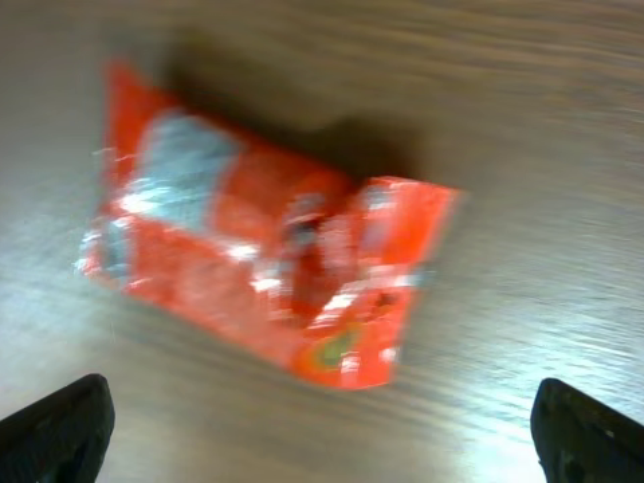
Between the point at (x=234, y=223) and the point at (x=31, y=310), the nearer to the camera turns out to be the point at (x=234, y=223).
Between the point at (x=507, y=303) and the point at (x=631, y=160), the one lying at greater depth is the point at (x=507, y=303).
The offset in depth of the point at (x=128, y=463) relative to the point at (x=443, y=230) is 97mm.
The depth of the point at (x=362, y=110) is 180mm.
